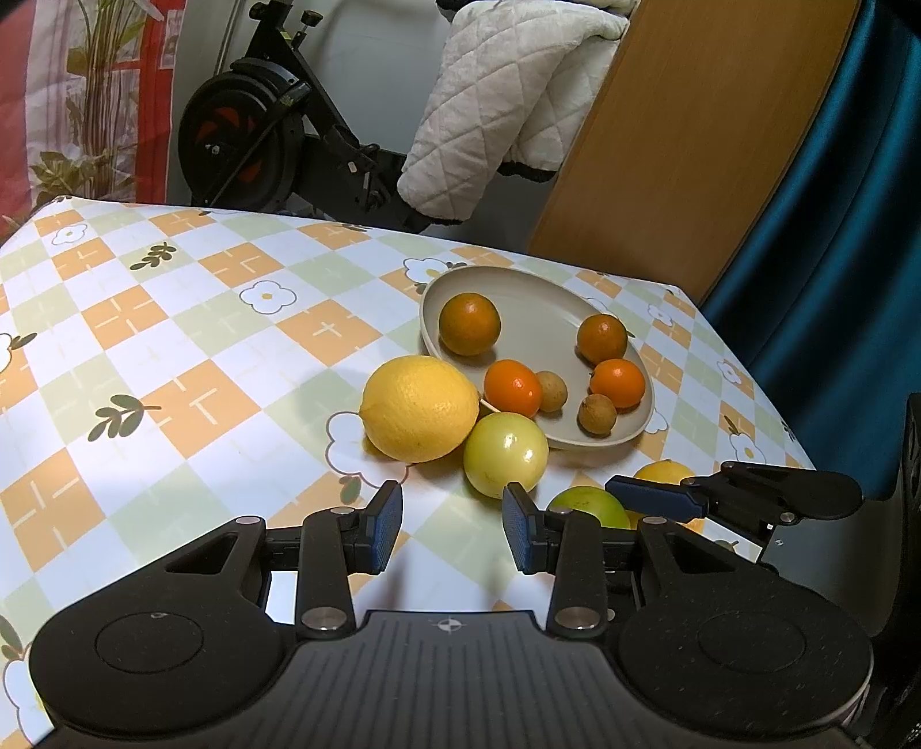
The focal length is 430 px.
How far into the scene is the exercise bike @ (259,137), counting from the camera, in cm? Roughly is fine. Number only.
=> 90
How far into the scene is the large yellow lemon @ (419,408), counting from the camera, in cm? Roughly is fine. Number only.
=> 21
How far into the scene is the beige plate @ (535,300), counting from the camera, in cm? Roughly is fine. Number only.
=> 39
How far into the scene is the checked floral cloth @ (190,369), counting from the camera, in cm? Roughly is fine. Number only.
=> 23
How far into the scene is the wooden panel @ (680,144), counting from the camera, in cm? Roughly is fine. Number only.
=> 48
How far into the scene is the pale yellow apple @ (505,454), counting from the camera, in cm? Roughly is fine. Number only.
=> 22
